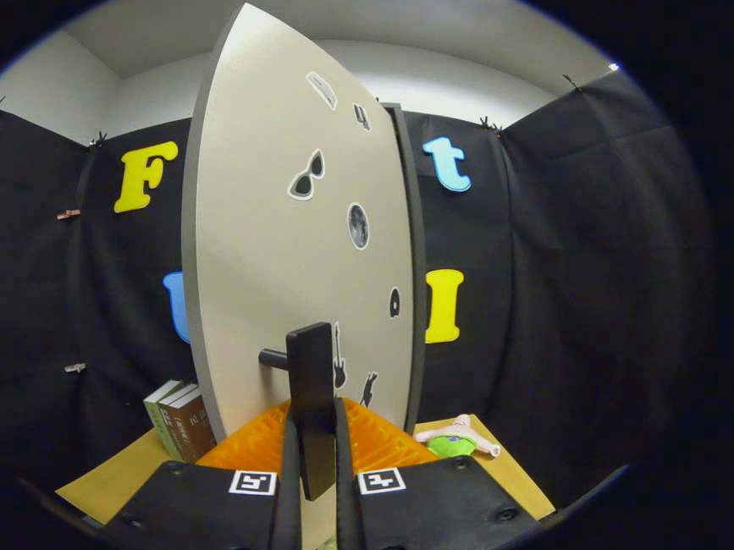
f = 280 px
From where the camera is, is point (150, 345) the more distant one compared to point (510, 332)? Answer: no
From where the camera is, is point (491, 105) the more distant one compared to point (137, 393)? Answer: yes
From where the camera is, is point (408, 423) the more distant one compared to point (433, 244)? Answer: no
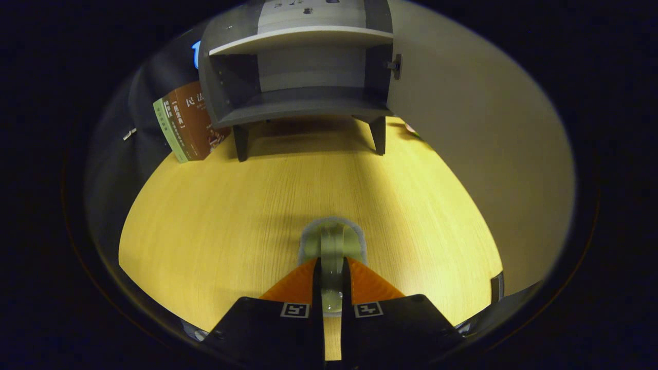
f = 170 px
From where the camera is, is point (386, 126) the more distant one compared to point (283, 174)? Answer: yes
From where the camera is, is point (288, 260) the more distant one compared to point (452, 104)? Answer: yes
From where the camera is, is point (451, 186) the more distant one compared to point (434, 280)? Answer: yes
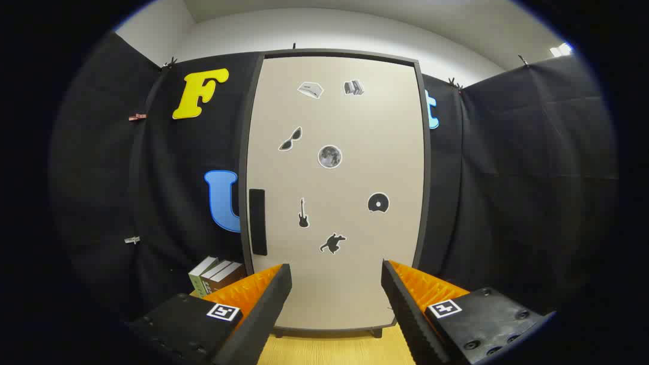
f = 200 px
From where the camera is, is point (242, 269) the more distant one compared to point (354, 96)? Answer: yes
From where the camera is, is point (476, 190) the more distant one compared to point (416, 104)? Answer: yes
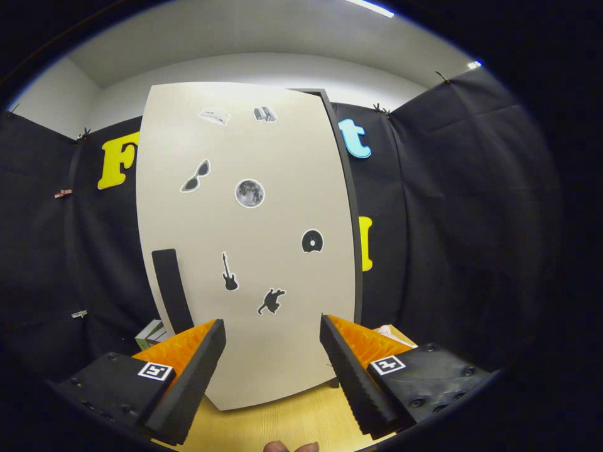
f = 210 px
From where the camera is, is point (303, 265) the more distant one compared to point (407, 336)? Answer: no
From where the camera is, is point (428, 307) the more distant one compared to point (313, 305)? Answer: yes
